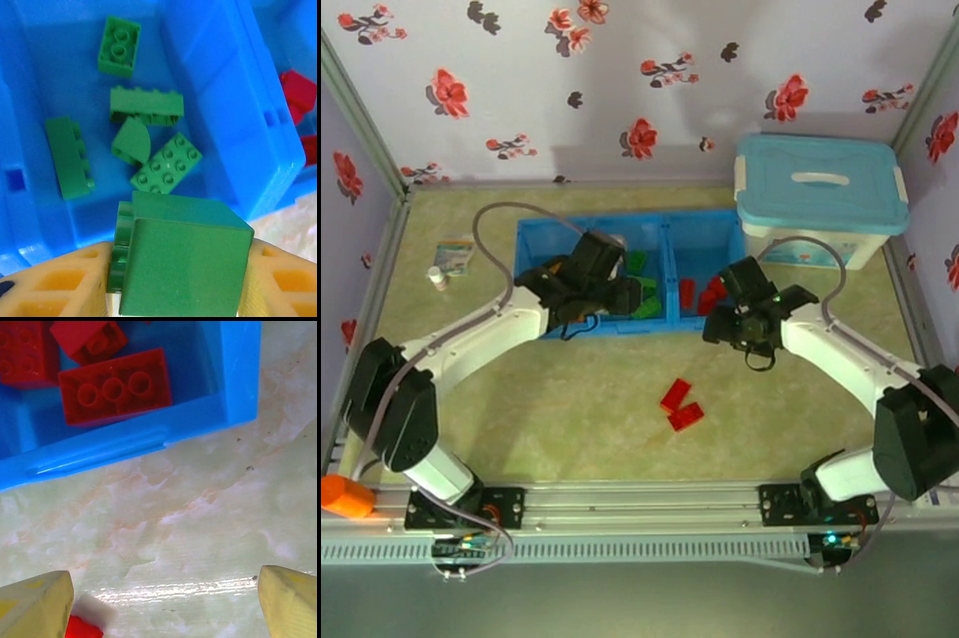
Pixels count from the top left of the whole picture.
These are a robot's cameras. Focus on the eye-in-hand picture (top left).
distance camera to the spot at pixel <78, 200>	225 millimeters
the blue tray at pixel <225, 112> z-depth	191 millimeters
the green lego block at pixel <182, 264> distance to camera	77 millimeters
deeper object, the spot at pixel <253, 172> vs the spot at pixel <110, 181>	The spot at pixel <110, 181>
